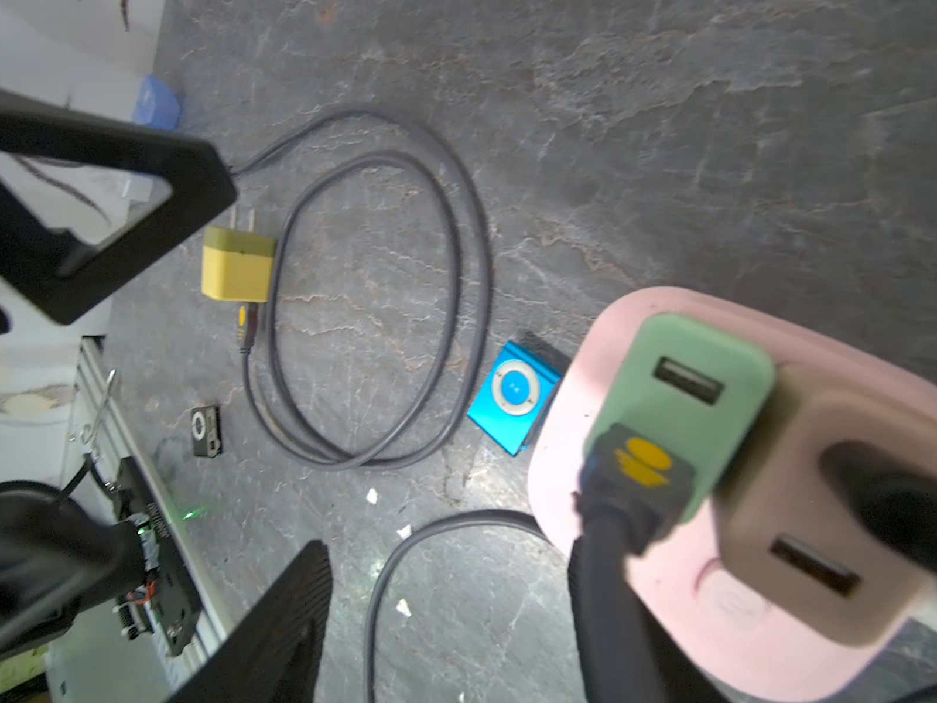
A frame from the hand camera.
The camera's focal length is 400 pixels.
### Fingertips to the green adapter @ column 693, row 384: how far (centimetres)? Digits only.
6.7

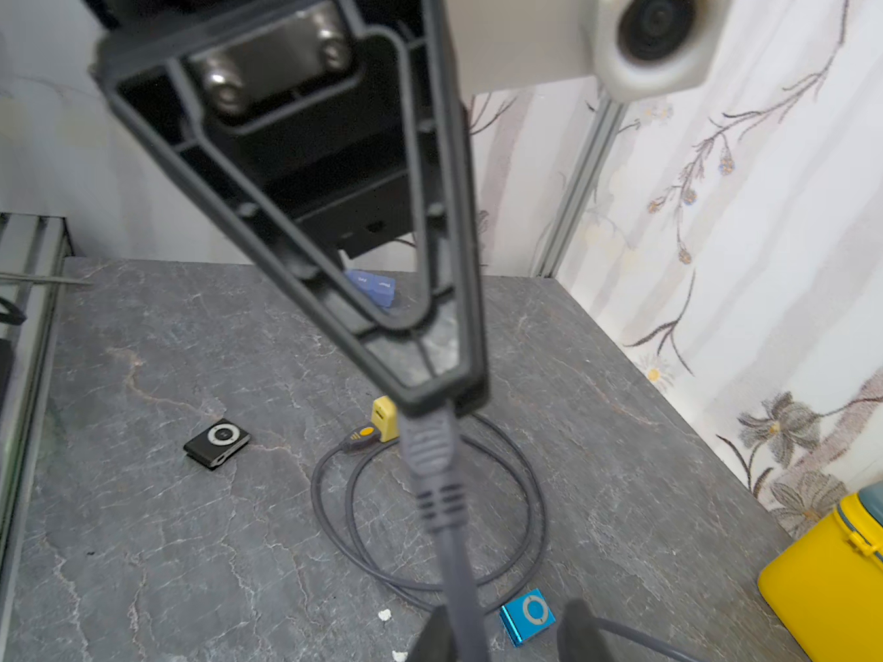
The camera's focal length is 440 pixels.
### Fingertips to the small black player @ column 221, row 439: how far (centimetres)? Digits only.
37.7

